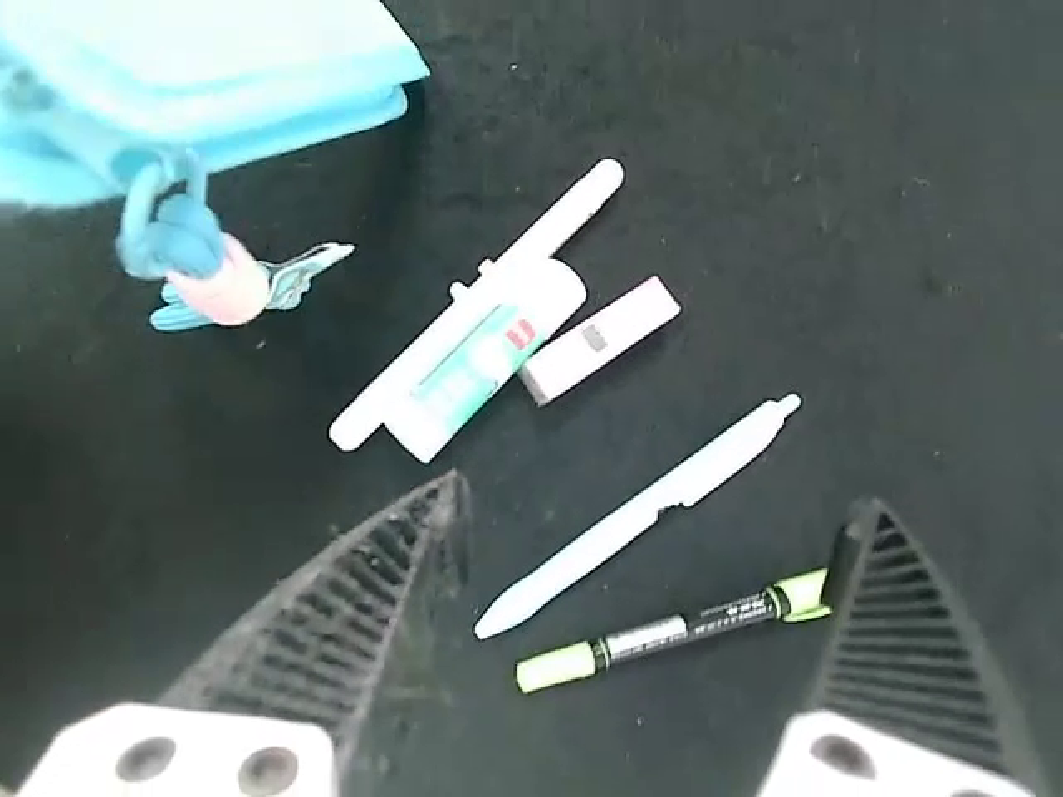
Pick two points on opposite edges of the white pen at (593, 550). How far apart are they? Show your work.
True span: about 14.7 cm
Opposite edges: (476, 635), (799, 402)
Span in pixels = sqrt((799 - 476)^2 + (635 - 402)^2) = 398 px
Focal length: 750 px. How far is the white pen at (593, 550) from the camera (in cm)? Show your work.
Depth = focal length * true span / span in pixels = 750 * 14.7 / 398 = 27.7 cm
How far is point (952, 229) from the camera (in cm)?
30.8
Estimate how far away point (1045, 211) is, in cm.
31.7
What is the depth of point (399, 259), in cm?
26.5
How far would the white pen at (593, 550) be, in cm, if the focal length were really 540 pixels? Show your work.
Depth = focal length * true span / span in pixels = 540 * 14.7 / 398 = 19.9 cm
